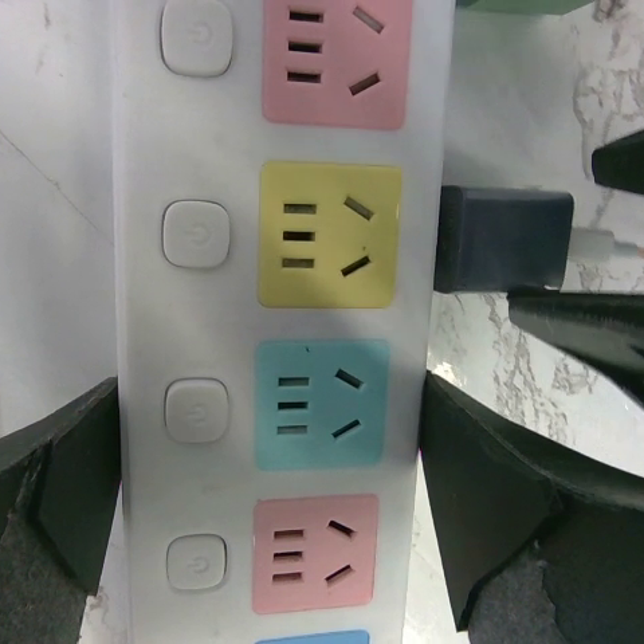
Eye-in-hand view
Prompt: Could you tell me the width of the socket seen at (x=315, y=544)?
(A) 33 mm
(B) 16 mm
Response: A

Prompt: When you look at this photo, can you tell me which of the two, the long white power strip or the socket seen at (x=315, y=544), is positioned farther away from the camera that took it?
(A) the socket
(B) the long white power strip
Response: A

